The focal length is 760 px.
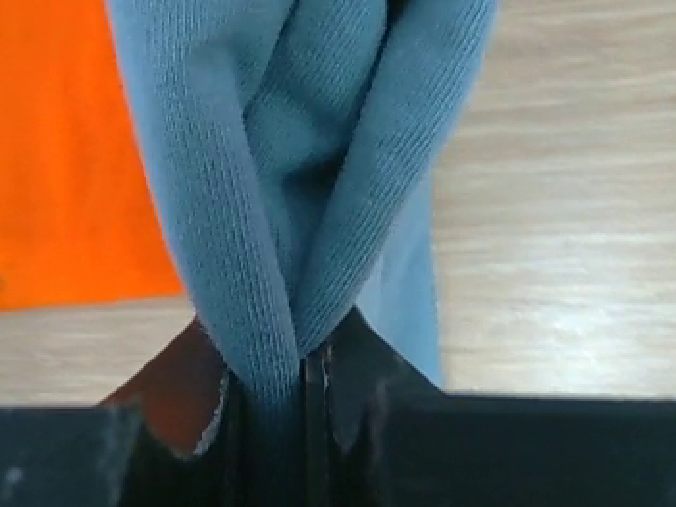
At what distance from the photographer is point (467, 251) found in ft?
1.133

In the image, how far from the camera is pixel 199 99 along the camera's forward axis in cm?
9.2

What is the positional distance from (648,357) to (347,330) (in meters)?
0.271

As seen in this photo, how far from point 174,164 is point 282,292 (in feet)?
0.067

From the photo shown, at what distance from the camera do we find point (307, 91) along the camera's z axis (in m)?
0.106

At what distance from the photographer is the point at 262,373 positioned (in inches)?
3.54

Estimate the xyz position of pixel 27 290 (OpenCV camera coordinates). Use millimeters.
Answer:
(-154, 18, 370)

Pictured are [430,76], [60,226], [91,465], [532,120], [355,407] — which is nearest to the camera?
[91,465]

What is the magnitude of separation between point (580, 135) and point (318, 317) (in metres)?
0.257

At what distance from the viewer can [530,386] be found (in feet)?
1.153

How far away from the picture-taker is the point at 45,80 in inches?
13.78

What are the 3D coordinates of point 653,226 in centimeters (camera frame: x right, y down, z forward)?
(13.5, -1.2, 32.8)

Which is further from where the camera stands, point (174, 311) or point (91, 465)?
point (174, 311)

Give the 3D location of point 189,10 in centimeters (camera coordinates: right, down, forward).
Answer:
(-1.9, -3.1, 9.3)

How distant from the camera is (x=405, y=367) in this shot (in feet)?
0.309

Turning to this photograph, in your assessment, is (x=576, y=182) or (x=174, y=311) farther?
(x=174, y=311)

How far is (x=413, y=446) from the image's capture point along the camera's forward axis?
0.115 ft

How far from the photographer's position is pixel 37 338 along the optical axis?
0.397m

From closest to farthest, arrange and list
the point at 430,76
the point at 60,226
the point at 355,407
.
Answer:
the point at 355,407 < the point at 430,76 < the point at 60,226

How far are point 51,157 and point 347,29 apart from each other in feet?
0.944

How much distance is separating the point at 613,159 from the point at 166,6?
272mm

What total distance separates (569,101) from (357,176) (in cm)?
24.7
